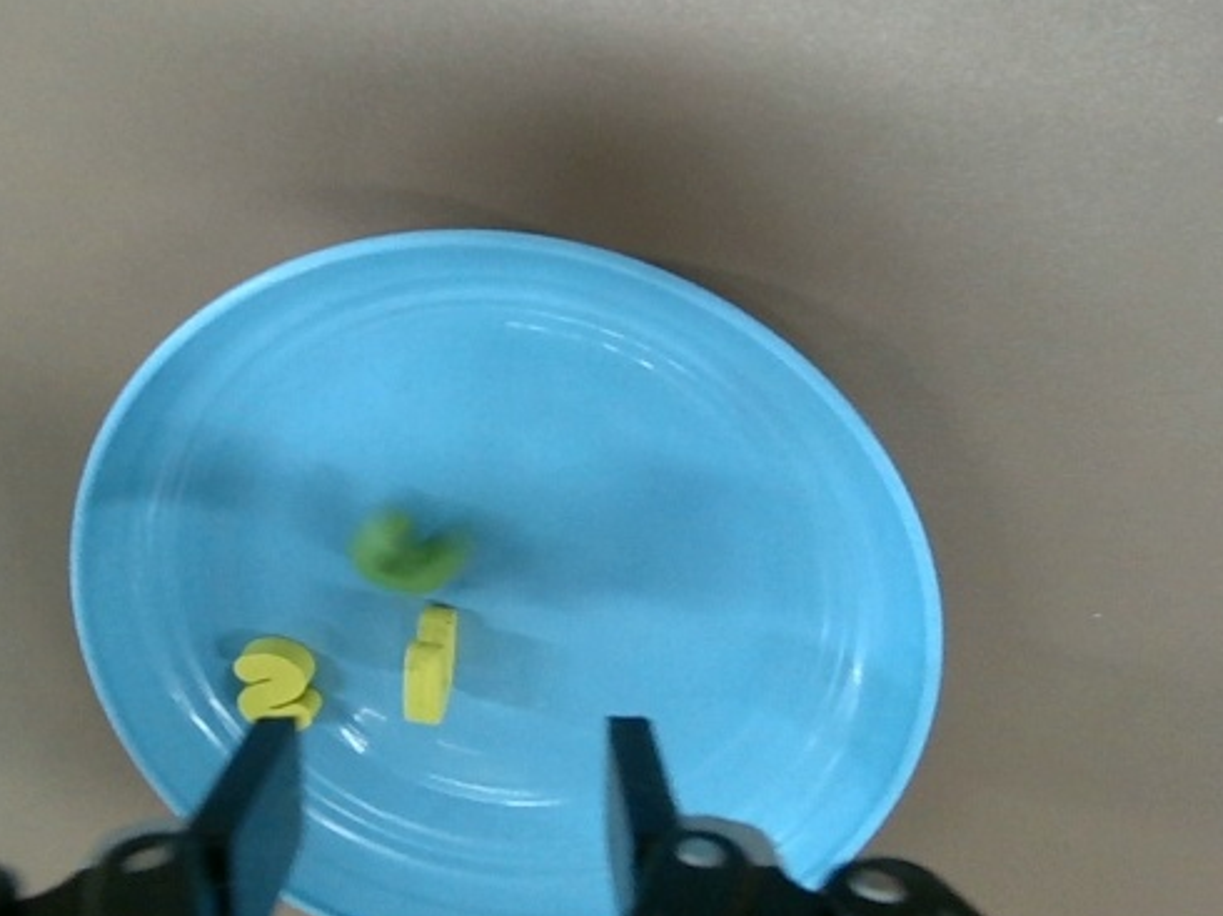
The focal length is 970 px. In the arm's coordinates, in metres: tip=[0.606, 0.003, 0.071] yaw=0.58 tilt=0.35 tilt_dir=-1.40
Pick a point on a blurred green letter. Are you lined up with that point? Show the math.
Blurred green letter: pixel (405, 542)
Going straight down, the gripper lands at: (512, 541)
Offset right in the picture: about -0.026 m
Offset up in the picture: about -0.002 m
Picture right, in the arm's axes = (cos(yaw), sin(yaw)) = (cos(0.58), sin(0.58)) = (0.836, 0.548)
Picture up, in the arm's axes = (-sin(yaw), cos(yaw)) = (-0.548, 0.836)
Move = offset right * picture right + offset up * picture up = -0.026 * (0.836, 0.548) + (-0.002) * (-0.548, 0.836) = (-0.021, -0.016) m
New position = tip + move = (0.606, 0.003) + (-0.021, -0.016) = (0.585, -0.013) m
Length of the move = sqrt((-0.021)^2 + (-0.016)^2) = 0.026 m
Lined up (within 0.02 m)? 0.026 >= 0.02, so no
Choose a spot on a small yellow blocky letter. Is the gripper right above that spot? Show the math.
Small yellow blocky letter: pixel (433, 667)
Going straight down, the gripper lands at: (512, 541)
Offset right in the picture: about -0.017 m
Offset up in the picture: about -0.026 m
Picture right, in the arm's axes = (cos(yaw), sin(yaw)) = (cos(0.58), sin(0.58)) = (0.836, 0.548)
Picture up, in the arm's axes = (-sin(yaw), cos(yaw)) = (-0.548, 0.836)
Move = offset right * picture right + offset up * picture up = -0.017 * (0.836, 0.548) + (-0.026) * (-0.548, 0.836) = (0.000, -0.031) m
New position = tip + move = (0.606, 0.003) + (0.000, -0.031) = (0.606, -0.028) m
Length of the move = sqrt(0.000^2 + (-0.031)^2) = 0.031 m
Lined up (within 0.02 m)? 0.031 >= 0.02, so no
